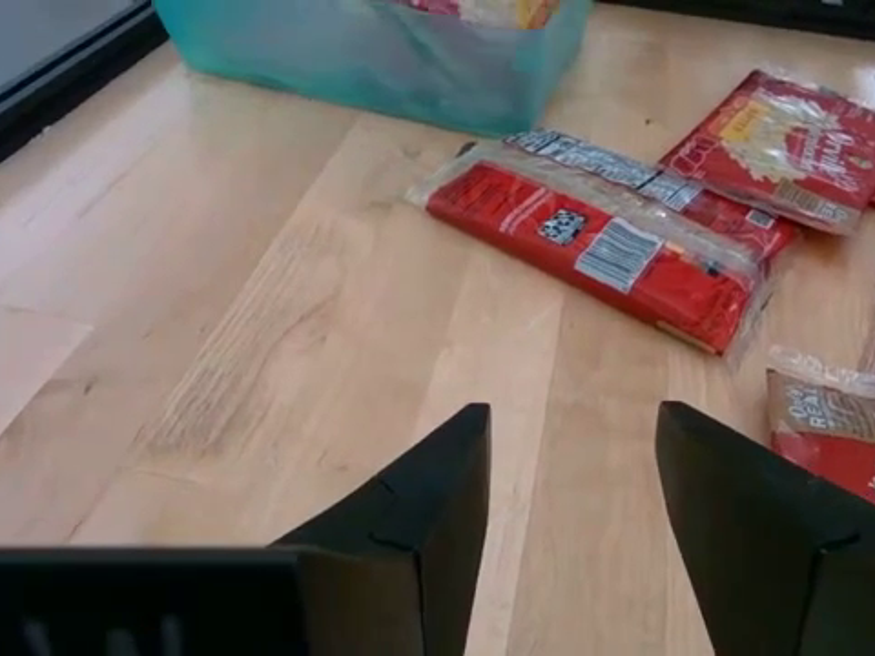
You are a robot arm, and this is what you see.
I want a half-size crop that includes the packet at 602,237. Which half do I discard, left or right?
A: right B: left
B
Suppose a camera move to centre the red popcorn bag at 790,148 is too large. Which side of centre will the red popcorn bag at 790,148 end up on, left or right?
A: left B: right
A
